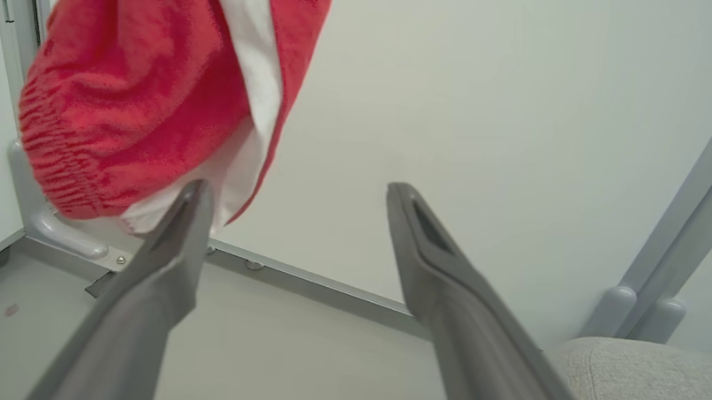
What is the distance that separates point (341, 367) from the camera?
2.401 feet

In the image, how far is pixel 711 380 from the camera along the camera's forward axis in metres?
0.39

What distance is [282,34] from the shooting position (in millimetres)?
117

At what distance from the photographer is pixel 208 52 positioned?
11.3cm

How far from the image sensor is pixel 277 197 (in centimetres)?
72.2

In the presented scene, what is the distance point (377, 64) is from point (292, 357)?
1.567 feet

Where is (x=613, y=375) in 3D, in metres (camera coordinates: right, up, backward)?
(0.204, -0.140, -0.395)

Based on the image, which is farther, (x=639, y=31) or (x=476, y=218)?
(x=476, y=218)

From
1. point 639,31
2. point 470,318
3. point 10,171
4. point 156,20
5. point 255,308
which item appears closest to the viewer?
point 470,318

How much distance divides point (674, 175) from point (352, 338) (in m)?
0.52

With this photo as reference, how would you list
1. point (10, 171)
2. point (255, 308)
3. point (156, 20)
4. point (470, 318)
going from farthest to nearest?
point (255, 308), point (10, 171), point (156, 20), point (470, 318)

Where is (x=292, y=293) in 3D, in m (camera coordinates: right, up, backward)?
(-0.122, -0.179, -0.837)

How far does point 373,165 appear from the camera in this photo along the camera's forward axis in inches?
26.16

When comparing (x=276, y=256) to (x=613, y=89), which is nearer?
(x=613, y=89)

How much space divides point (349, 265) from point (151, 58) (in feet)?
2.20

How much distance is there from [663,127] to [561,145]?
0.11 meters

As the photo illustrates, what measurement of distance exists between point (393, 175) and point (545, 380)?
0.60 meters

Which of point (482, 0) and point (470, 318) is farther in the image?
point (482, 0)

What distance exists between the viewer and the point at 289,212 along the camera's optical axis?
733mm

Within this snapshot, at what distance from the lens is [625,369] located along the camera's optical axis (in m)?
0.40

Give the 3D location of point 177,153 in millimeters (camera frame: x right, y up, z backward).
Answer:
(-56, 14, -130)

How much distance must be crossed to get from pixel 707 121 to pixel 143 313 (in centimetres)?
67.6

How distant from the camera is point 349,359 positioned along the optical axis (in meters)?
0.75
